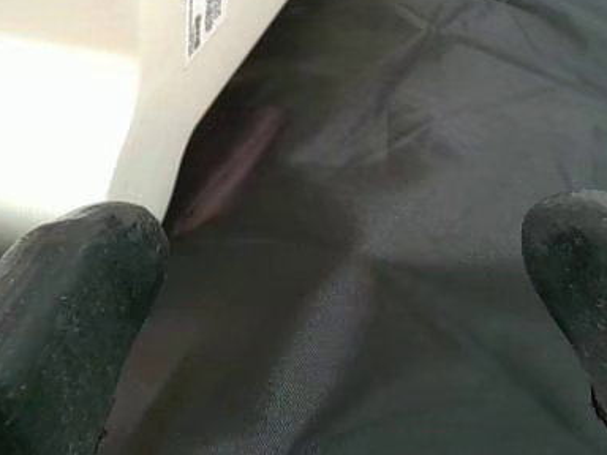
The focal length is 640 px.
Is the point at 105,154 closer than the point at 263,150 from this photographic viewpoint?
Yes

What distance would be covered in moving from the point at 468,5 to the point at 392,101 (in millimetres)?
142

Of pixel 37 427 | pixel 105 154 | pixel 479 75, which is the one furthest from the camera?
pixel 479 75

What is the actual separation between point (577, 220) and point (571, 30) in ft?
1.023

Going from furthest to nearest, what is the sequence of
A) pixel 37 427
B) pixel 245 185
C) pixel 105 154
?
pixel 245 185 > pixel 105 154 > pixel 37 427

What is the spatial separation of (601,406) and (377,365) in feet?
0.215

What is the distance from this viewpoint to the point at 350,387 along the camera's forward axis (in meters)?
0.140

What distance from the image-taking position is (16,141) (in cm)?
12.2

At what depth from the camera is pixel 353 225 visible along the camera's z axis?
0.600ft

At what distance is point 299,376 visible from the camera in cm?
14.0

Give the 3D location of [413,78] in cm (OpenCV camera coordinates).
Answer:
(4.7, -6.4, 26.9)

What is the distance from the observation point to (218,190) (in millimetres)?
184

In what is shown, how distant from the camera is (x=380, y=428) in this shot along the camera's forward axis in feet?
0.441

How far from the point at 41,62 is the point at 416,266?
0.105 m

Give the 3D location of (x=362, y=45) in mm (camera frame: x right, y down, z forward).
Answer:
(27, -82, 282)

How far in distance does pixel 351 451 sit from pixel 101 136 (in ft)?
0.258

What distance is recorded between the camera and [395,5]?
0.329 meters

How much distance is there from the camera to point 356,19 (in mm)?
303

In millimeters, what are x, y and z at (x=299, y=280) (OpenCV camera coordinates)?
(-1, 13, 162)

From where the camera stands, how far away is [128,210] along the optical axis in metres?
0.092

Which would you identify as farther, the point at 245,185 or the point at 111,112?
the point at 245,185

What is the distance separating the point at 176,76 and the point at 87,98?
0.028m

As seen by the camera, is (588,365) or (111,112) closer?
(588,365)
